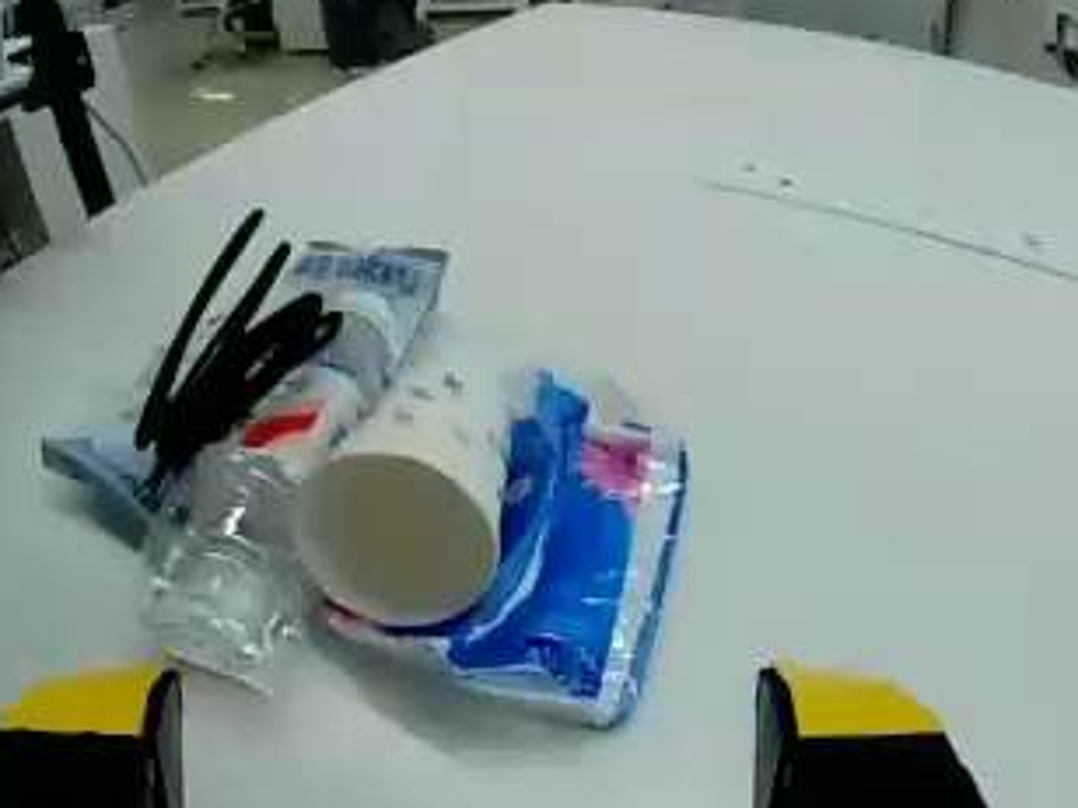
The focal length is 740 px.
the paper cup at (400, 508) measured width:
0.056 m.
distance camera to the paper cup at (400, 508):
0.219 m.
